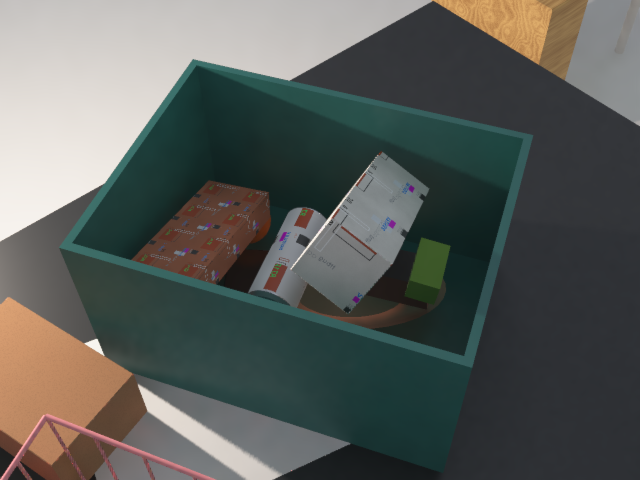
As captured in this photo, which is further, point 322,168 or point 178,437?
point 322,168

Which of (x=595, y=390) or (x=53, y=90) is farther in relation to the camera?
(x=53, y=90)

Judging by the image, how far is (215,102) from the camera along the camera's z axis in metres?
0.968

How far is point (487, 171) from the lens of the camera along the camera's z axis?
90.2 centimetres

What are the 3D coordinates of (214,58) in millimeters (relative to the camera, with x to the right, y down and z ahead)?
(-316, -544, 2393)

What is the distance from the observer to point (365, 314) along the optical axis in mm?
881

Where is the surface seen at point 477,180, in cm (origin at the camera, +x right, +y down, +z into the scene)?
(18.1, -6.8, 91.7)

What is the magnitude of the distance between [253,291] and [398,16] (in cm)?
188.5

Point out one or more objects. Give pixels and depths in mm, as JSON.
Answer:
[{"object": "box", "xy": [362, 234], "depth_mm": 731}]

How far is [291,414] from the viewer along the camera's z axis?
2.832 ft

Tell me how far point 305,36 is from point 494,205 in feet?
5.405

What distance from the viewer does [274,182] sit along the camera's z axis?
41.07 inches

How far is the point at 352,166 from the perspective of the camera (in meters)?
0.970

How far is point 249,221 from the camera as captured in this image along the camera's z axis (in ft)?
3.032

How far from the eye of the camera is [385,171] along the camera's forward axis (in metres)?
0.868

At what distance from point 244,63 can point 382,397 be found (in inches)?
69.72

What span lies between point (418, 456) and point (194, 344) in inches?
10.29

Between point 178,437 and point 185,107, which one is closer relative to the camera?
point 178,437
